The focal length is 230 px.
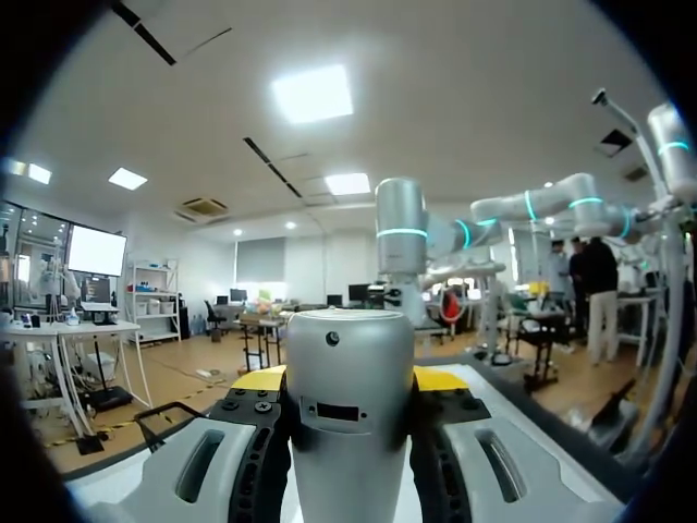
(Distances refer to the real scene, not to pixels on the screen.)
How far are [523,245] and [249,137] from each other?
526.9 centimetres

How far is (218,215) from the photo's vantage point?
400.3 centimetres

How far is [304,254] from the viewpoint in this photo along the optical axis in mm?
5396

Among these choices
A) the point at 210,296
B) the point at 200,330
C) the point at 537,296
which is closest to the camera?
the point at 537,296

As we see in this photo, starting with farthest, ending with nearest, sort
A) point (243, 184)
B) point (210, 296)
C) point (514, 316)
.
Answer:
point (210, 296) → point (243, 184) → point (514, 316)

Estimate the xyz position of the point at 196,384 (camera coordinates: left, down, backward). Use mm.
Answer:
(1738, 1264, -1880)

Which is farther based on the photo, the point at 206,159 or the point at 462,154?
the point at 462,154

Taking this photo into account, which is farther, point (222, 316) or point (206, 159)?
point (222, 316)

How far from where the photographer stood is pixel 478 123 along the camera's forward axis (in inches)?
71.21

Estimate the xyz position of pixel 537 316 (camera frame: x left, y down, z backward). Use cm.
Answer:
(-165.5, 42.3, -156.9)

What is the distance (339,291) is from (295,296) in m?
1.05

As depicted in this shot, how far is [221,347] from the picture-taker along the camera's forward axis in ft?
11.87

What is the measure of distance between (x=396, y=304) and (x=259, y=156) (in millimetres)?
2712

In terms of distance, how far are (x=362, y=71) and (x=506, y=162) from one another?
7.624 ft

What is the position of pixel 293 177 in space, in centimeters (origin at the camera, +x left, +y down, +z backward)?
(85.3, -130.7, -299.8)

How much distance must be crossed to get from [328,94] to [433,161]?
1747 millimetres

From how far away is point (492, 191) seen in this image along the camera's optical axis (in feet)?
10.93

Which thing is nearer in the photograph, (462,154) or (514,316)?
(514,316)

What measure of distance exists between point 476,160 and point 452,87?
137.9cm

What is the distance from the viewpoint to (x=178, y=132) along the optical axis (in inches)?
60.63

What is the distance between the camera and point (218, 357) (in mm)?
2935

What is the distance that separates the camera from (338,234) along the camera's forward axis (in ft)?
17.66

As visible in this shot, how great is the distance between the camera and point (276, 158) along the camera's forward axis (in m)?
2.49
